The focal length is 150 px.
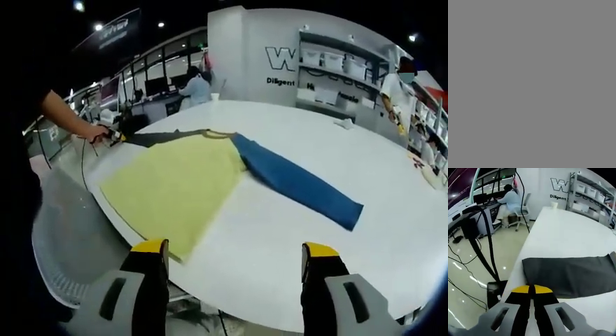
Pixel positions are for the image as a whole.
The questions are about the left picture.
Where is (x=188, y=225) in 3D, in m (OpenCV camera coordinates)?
(-0.075, 0.084, 0.230)

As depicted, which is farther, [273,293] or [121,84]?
[121,84]

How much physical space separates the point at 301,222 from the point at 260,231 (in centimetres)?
7.5

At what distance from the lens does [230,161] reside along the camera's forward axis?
1.234 feet

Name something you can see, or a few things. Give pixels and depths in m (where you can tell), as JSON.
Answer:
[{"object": "blue sleeve", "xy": [300, 183], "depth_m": 0.306}, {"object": "dark grey sleeve", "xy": [158, 136], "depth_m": 0.563}, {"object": "white table", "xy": [392, 231]}]

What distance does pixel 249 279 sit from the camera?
16.1 centimetres

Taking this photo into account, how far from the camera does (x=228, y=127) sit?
0.595 m

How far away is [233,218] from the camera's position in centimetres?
24.4

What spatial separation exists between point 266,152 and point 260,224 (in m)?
0.240

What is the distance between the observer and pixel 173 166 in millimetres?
368

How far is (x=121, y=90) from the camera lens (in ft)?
13.182

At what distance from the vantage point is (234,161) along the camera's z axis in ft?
1.224

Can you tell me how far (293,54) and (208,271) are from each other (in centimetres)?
293.8

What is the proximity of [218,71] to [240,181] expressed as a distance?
2.767 meters

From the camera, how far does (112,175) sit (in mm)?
353

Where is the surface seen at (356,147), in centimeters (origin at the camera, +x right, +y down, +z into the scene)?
(53.6, -11.8, 46.7)

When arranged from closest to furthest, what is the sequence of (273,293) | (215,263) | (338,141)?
(273,293) → (215,263) → (338,141)

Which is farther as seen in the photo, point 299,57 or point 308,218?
point 299,57
